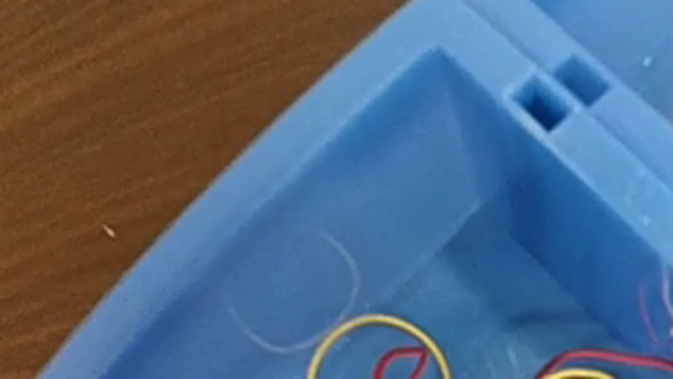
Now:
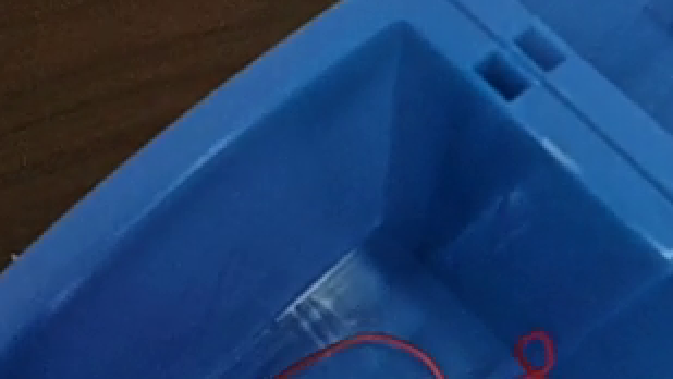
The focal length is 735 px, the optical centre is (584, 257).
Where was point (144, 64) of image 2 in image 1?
out of view
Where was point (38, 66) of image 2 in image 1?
out of view
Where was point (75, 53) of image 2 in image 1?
out of view
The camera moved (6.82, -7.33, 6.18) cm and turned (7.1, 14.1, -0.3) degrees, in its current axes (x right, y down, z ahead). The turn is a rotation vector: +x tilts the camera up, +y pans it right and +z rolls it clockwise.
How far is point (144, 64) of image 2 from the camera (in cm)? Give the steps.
Same point in image 1: out of view, so can't triangulate
Estimated depth ≈ 23.8 cm
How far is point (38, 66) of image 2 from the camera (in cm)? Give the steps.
Same point in image 1: out of view, so can't triangulate
Estimated depth ≈ 22.4 cm
